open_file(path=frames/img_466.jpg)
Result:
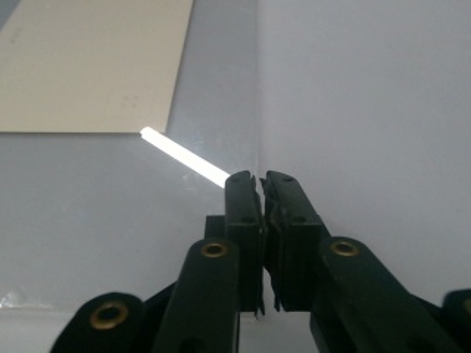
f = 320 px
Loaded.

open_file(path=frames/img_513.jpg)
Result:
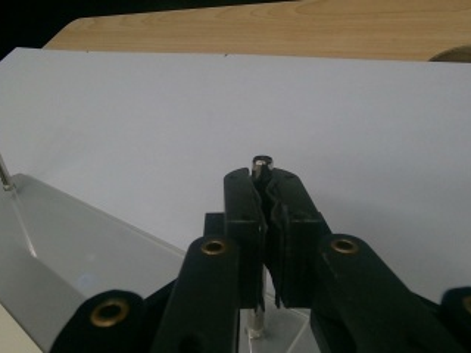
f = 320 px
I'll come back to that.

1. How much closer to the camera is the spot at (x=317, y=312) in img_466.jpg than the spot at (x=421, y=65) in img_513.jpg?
96mm.
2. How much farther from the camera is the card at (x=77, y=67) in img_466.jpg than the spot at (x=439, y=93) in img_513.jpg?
41mm.
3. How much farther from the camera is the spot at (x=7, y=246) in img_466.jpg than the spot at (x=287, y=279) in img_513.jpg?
59mm.
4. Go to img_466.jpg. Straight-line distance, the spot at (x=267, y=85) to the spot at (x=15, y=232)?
Approx. 147mm.
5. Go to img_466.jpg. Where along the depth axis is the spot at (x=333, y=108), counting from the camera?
Approx. 175mm.
